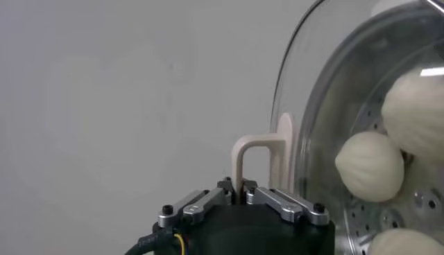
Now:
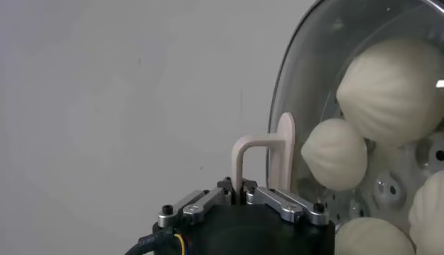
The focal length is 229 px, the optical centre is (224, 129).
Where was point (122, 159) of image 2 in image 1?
[149, 156]
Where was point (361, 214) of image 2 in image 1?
[394, 225]
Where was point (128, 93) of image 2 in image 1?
[159, 94]
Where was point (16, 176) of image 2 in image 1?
[50, 166]
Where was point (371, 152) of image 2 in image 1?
[408, 165]
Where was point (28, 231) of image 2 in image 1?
[56, 219]
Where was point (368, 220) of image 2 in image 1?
[402, 231]
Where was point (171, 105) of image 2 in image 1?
[198, 108]
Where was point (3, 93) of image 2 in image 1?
[44, 89]
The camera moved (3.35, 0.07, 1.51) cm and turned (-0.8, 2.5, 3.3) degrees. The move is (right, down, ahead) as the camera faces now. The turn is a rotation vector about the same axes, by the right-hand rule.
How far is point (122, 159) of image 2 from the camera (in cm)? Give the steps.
Match in image 1: (149, 156)
Lens distortion: small
With the camera's turn undone = (149, 156) rotated by (0.8, -2.5, -3.3) degrees = (140, 158)
Disparity in x = 140 − 122 = 18 px
Pixels from centre = 140 − 224 = -84 px
Depth = (focal length × move right − pixels from centre × move ahead) ÷ disparity = (229 × 3.35 − (-84) × 1.51) ÷ 18 = (767.15 − (-126.84)) ÷ 18 = 893.99 ÷ 18 = 49.7 cm
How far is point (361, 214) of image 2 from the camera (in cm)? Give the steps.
Match in image 1: (394, 225)
Lens distortion: small
With the camera's turn undone = (394, 225) rotated by (0.8, -2.5, -3.3) degrees = (383, 209)
Disparity in x = 383 − 361 = 22 px
Pixels from centre = 383 − 224 = 159 px
Depth = (focal length × move right − pixels from centre × move ahead) ÷ disparity = (229 × 3.35 − 159 × 1.51) ÷ 22 = (767.15 − 240.09) ÷ 22 = 527.06 ÷ 22 = 24.0 cm
